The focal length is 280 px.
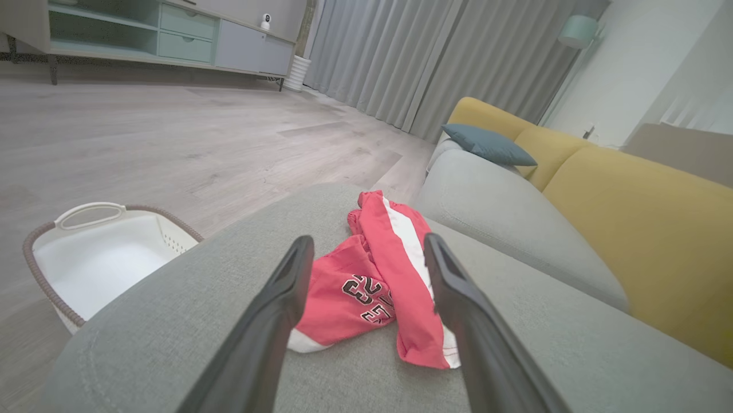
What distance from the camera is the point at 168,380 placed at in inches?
7.07

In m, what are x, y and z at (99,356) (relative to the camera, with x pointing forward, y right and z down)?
(0.181, -0.182, 0.094)

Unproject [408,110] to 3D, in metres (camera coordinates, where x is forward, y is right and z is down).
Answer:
(3.679, 0.548, -1.417)

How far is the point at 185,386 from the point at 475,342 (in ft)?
0.66

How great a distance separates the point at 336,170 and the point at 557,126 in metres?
2.36

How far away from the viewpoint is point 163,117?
1369 mm

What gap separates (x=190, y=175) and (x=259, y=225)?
878 mm

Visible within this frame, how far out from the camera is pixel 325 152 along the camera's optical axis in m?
1.80

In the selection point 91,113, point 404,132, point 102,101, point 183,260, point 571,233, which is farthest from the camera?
point 404,132

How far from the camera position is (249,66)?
7.674ft

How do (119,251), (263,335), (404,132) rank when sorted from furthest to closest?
(404,132)
(119,251)
(263,335)

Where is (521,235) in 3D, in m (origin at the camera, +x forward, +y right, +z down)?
(0.708, 0.397, 0.043)

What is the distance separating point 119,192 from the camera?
2.702 feet

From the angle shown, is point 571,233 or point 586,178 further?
point 586,178

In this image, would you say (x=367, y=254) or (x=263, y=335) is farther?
(x=367, y=254)

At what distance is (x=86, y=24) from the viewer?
1.30 metres

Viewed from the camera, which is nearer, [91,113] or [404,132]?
[91,113]

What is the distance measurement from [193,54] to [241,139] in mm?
892

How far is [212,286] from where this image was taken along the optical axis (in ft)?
0.81

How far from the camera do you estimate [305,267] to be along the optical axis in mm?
92

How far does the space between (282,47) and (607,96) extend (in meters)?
2.74

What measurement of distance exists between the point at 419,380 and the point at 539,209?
37.08 inches

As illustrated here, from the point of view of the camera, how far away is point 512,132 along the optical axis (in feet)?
8.63
